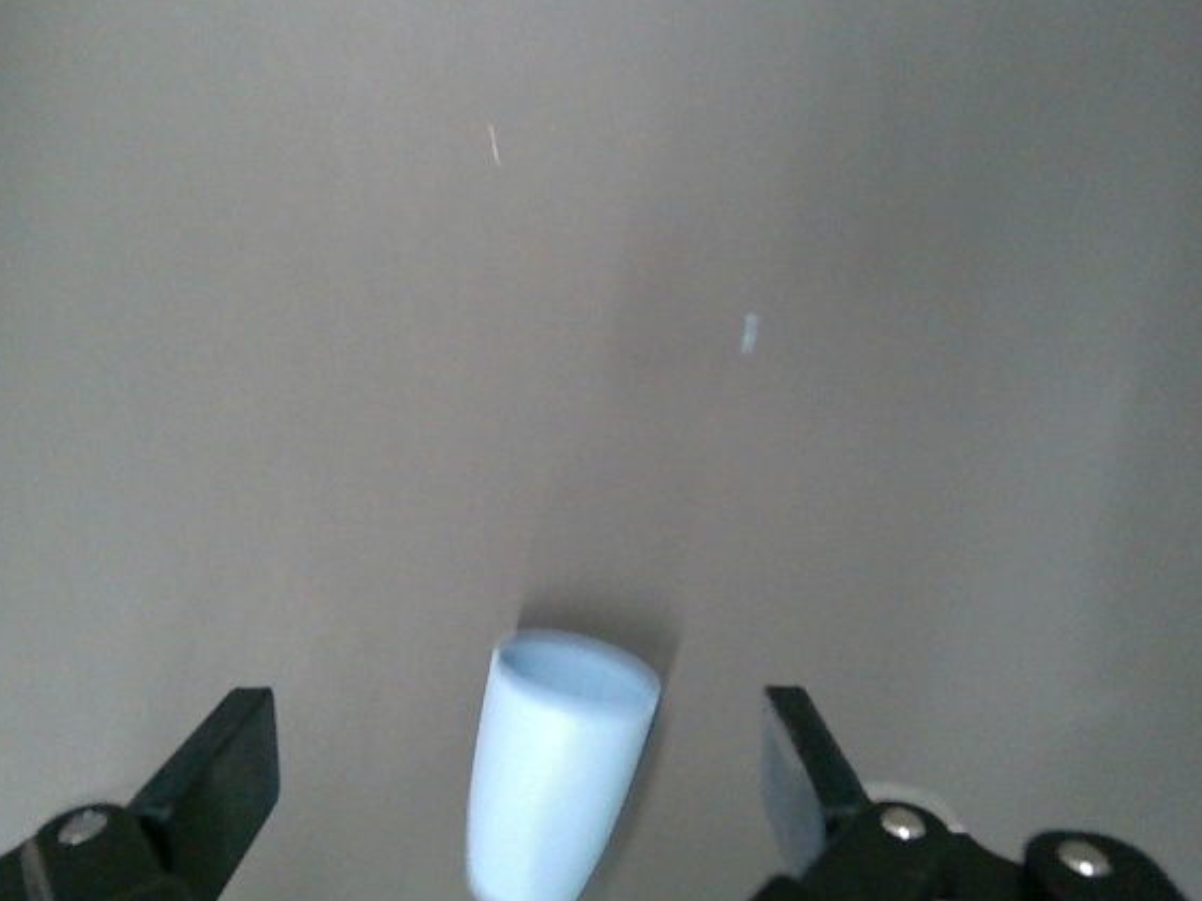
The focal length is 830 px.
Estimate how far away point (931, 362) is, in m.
0.432
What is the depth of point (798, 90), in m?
0.431
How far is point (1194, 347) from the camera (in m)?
0.439
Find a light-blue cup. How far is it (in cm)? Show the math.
Pixel: (557, 769)
Endpoints: (473, 762), (625, 796)
Size in pixels = √((625 - 473)² + (796 - 762)²) = 156 px
Actual size ≈ 7.2 cm
Depth = focal length · actual size / size in pixels = 830 · 7.2 / 156 = 38.3 cm
